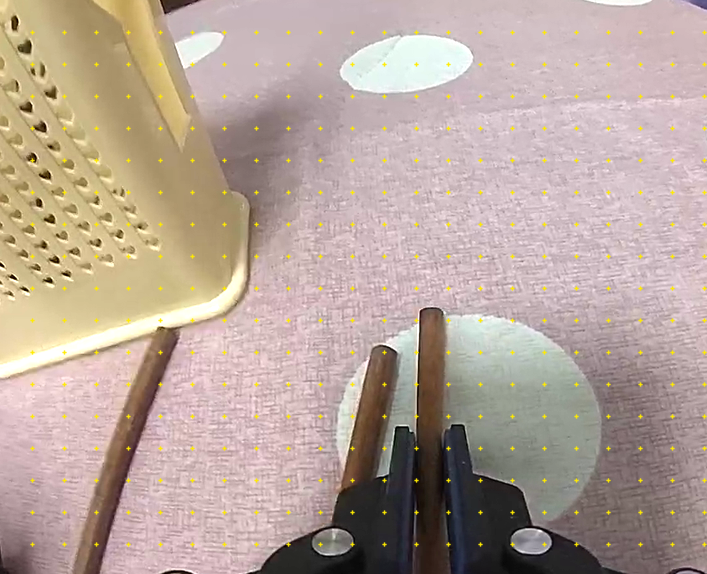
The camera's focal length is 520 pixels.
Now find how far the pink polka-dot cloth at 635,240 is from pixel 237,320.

13.8 cm

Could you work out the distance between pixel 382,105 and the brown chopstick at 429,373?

14.7 cm

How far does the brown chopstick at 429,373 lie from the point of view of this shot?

13.7 cm

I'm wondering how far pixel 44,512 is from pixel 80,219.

10.0 cm

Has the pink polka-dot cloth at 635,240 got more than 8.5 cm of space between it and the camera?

Yes

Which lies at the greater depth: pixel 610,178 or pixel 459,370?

Pixel 610,178

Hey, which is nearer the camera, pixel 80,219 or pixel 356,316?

Pixel 80,219

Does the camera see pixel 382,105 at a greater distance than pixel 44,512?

Yes

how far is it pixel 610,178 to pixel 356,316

10.8 cm

